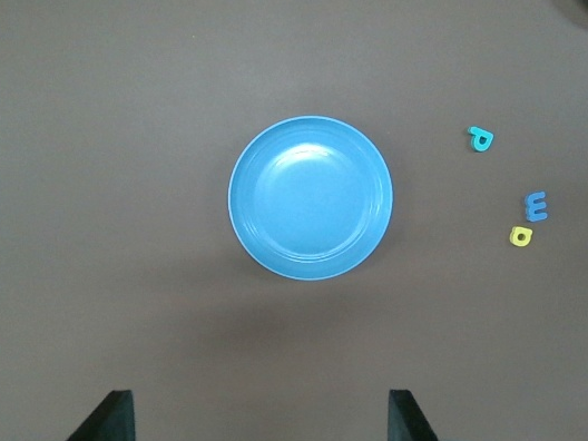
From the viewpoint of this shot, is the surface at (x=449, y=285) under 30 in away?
Yep.

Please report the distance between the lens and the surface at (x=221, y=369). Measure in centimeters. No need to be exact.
~57 cm.

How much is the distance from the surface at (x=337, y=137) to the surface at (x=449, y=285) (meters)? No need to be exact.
~0.24 m.

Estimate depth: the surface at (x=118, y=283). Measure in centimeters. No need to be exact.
~54 cm.

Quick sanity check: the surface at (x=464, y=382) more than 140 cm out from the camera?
Nope.

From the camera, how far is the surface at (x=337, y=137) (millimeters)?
~523 mm.

